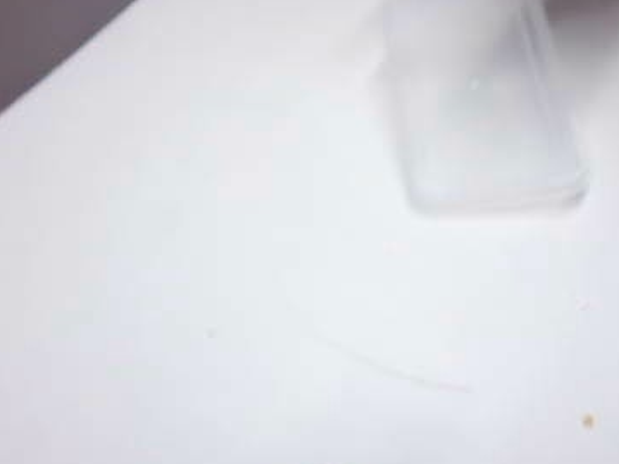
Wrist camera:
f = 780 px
closest to cam between the point at <512, 238> and the point at <542, 69>?
Options: the point at <512, 238> | the point at <542, 69>
=> the point at <512, 238>
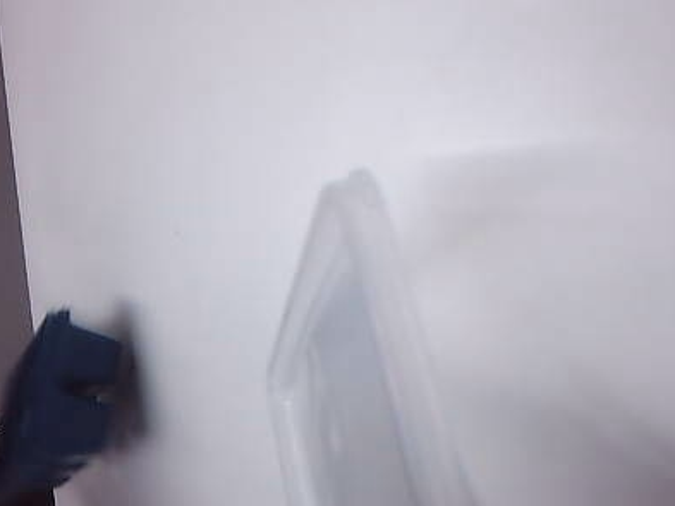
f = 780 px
closest to cam between the point at <122, 211> and the lid @ <366, 417>?
Options: the point at <122, 211> | the lid @ <366, 417>
=> the lid @ <366, 417>
